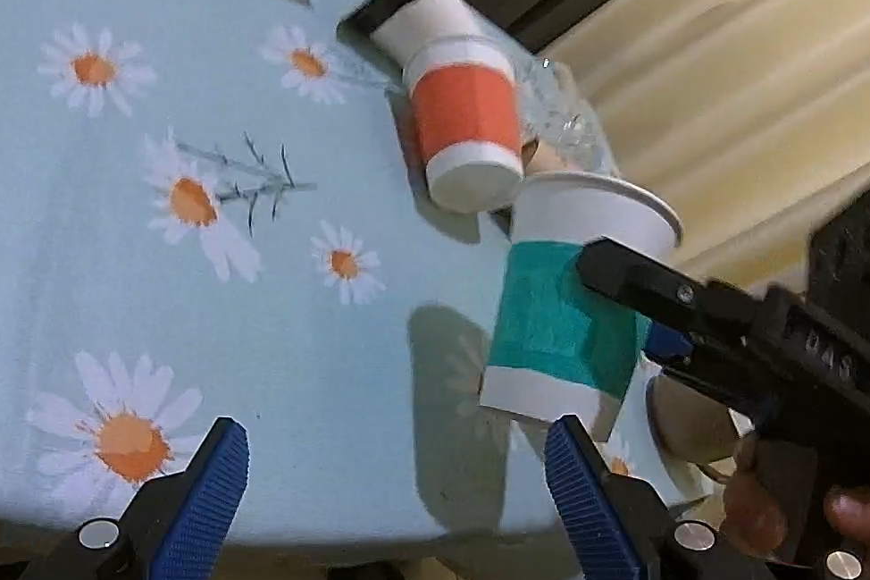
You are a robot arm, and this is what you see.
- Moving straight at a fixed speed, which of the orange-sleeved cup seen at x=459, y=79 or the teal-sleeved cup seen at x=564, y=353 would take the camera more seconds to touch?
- the orange-sleeved cup
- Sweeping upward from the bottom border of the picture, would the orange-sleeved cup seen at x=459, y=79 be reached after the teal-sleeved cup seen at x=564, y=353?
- yes
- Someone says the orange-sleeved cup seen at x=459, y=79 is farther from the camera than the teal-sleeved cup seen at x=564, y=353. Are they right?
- yes
